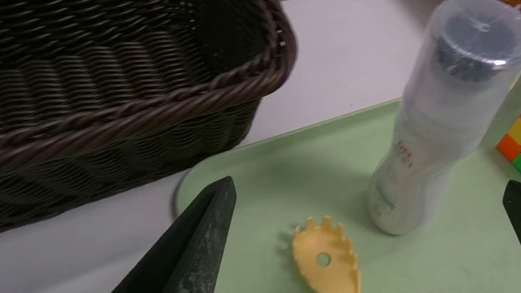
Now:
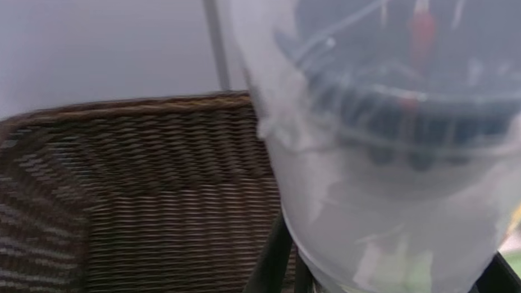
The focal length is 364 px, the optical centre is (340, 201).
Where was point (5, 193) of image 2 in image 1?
out of view
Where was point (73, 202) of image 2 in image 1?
out of view
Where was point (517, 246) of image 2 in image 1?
hidden
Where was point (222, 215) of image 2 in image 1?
[69, 93]
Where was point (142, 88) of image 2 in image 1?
out of view
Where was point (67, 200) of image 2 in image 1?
out of view
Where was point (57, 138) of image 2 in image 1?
out of view
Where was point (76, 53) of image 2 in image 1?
out of view
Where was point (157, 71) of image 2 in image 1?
out of view
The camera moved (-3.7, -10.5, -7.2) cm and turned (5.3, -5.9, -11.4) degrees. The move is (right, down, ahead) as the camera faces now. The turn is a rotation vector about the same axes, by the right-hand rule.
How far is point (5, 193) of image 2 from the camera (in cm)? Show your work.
Match in image 1: out of view, so can't triangulate
Depth: about 26.5 cm
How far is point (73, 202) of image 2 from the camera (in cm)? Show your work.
Match in image 1: out of view, so can't triangulate
Depth: about 33.3 cm
